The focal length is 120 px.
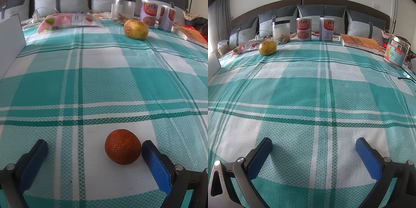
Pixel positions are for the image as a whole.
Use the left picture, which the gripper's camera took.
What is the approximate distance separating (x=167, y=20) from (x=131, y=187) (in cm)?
55.6

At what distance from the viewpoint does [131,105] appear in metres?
0.14

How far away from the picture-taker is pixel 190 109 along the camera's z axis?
5.79 inches

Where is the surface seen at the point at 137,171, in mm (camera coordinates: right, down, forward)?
(32, 61, 98)

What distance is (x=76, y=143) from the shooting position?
0.11 metres

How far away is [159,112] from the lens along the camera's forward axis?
140 mm

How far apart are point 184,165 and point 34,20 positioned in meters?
1.25

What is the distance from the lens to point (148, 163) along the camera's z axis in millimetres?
96

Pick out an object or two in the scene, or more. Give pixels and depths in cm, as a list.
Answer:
- yellow fruit (136,29): 25.8 cm
- checked bedspread (95,87): 16.0 cm
- dark orange fruit (122,146): 9.3 cm

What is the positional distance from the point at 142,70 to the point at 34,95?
6.70 inches

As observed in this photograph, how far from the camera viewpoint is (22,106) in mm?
133

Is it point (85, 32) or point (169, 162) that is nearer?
point (169, 162)

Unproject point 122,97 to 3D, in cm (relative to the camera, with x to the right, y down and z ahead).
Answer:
(2.4, -0.8, 15.2)

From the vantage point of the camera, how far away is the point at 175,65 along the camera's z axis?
221mm

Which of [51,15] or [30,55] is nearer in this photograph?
[30,55]

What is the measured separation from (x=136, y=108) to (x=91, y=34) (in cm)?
24.8

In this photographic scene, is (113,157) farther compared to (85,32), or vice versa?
(85,32)

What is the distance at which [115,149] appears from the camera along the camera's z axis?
94 millimetres
